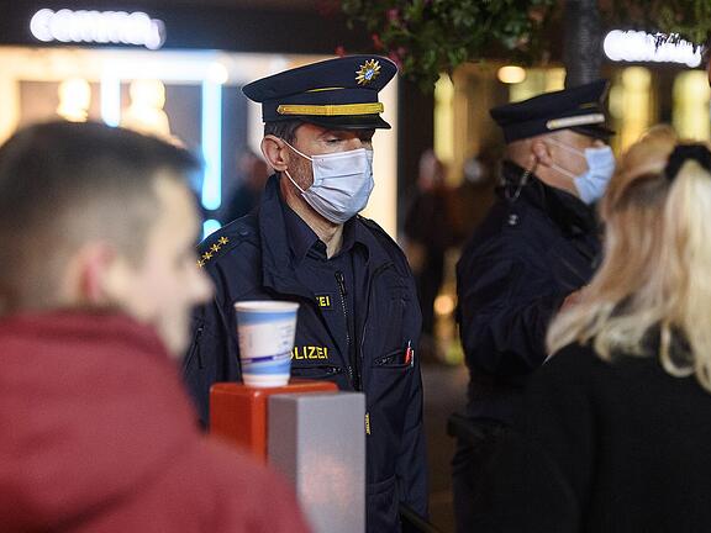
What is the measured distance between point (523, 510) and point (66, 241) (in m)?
0.99

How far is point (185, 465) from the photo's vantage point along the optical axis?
61.9 inches

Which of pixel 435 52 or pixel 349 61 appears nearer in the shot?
pixel 349 61

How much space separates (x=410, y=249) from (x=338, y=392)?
10931mm

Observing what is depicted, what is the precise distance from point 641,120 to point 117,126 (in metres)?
16.4

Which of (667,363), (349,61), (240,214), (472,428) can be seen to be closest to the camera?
(667,363)

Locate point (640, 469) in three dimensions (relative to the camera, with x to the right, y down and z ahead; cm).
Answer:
(45, 32, 220)

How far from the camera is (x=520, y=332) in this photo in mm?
3878

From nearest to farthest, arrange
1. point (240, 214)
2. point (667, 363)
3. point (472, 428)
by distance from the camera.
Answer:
point (667, 363)
point (472, 428)
point (240, 214)

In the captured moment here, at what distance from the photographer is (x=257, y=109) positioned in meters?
11.3

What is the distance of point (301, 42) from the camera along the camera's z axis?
10539 millimetres

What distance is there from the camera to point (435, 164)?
12.5 meters

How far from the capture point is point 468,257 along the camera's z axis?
4195 millimetres

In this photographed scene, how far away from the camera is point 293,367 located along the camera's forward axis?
3.14 m

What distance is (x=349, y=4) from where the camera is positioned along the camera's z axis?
14.9 ft

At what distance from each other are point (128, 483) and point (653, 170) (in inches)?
44.5

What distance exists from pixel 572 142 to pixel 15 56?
21.8 ft

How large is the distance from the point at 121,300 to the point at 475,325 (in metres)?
2.48

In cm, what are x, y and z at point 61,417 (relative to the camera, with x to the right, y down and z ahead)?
(-32, 16, 150)

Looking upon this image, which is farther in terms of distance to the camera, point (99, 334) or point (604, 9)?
point (604, 9)

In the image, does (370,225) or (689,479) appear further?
(370,225)

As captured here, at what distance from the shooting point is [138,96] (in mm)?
10627

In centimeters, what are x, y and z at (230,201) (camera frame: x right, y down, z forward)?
(-102, -53, 1135)
